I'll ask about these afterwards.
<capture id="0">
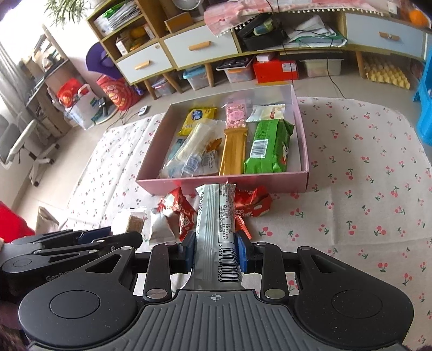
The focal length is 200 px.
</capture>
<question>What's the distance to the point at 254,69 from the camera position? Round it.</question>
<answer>91 cm</answer>
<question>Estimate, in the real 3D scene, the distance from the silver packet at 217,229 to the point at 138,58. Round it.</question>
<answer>123 cm</answer>
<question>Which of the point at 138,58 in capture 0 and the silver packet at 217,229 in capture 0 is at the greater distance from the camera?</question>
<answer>the point at 138,58 in capture 0</answer>
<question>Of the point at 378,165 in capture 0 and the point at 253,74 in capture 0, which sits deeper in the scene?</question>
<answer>the point at 253,74 in capture 0</answer>
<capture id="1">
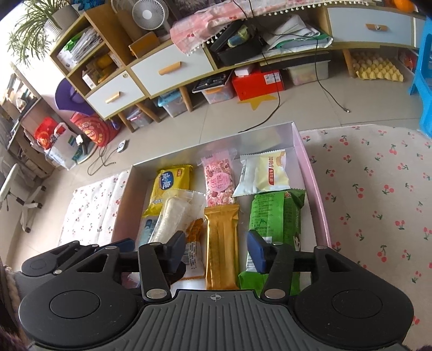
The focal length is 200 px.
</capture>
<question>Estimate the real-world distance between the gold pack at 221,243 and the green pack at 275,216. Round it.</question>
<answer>6 cm</answer>
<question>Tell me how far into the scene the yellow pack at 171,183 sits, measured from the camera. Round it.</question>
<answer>28 cm</answer>
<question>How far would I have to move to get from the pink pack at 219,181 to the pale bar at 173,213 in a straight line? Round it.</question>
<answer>7 cm</answer>
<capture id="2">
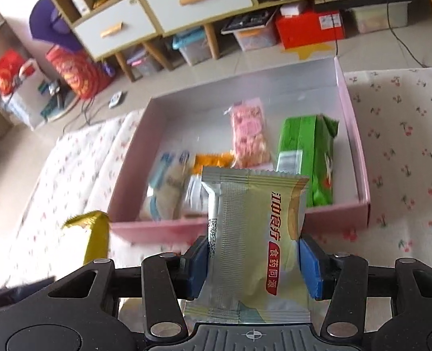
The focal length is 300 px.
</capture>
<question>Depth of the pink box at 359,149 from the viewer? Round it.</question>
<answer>22 cm</answer>
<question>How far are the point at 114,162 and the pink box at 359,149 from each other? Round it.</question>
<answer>34 cm</answer>
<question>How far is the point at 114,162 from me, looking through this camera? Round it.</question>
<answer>43 cm</answer>
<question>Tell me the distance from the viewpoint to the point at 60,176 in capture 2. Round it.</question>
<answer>48 cm</answer>
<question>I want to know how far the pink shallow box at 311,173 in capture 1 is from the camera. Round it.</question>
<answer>18 cm</answer>
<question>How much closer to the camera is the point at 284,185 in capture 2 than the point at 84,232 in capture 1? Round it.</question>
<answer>21 cm</answer>
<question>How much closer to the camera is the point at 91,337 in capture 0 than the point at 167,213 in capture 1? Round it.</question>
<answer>20 cm</answer>
